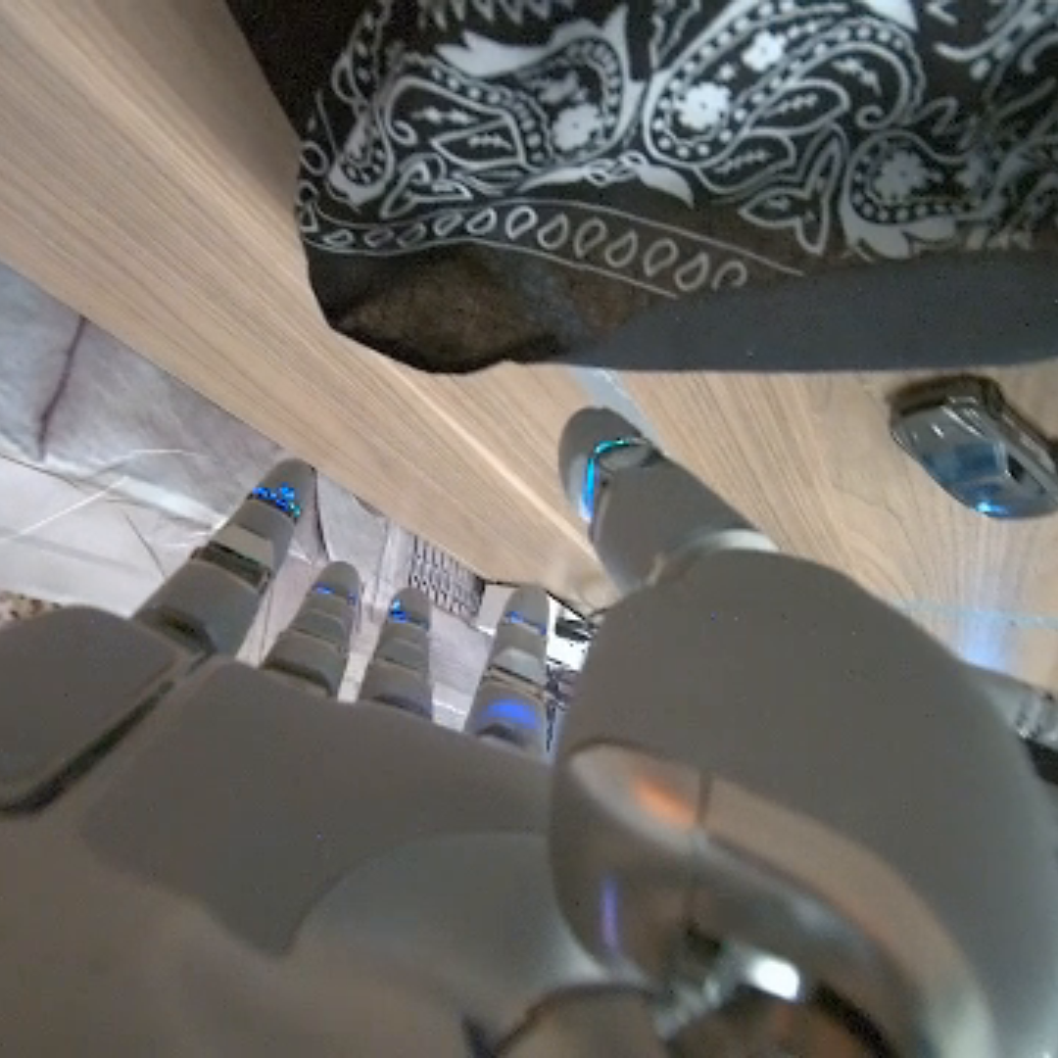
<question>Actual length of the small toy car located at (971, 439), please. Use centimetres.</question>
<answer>Roughly 6.8 centimetres</answer>
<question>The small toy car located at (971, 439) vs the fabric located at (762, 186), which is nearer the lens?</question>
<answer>The fabric</answer>
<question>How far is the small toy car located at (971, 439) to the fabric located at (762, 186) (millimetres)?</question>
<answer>Roughly 118 millimetres</answer>
